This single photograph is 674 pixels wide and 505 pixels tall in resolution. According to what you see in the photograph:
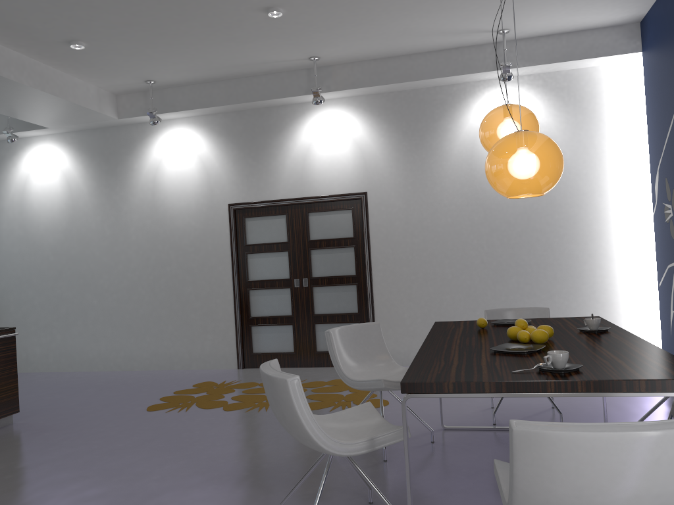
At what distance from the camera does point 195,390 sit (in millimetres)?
6124

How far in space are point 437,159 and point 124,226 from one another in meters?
4.10

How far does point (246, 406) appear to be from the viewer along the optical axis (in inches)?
208

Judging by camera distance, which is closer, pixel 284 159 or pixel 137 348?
pixel 284 159

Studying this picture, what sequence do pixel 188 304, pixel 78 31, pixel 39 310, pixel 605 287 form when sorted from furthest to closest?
1. pixel 39 310
2. pixel 188 304
3. pixel 605 287
4. pixel 78 31

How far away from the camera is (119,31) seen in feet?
17.6

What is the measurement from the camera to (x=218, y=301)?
288 inches

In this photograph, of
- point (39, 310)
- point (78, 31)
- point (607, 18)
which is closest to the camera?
point (78, 31)

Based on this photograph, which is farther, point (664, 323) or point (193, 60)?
point (193, 60)

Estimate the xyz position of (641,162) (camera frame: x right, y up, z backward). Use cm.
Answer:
(323, 95, -619)

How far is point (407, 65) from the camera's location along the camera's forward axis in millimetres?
6463

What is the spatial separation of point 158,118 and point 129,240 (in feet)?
5.58

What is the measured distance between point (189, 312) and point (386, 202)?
285 centimetres

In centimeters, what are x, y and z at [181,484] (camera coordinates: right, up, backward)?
(-92, -138, -347)

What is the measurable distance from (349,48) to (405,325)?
313cm

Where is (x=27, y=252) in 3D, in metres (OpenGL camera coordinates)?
(-4.22, 0.00, -7.96)

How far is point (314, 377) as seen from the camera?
21.1ft

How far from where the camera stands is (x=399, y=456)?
3729 mm

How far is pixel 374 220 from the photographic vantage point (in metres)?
6.85

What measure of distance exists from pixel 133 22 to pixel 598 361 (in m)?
4.72

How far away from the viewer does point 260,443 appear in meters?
4.18

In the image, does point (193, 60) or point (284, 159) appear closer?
point (193, 60)

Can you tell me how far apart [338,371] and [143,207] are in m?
4.61
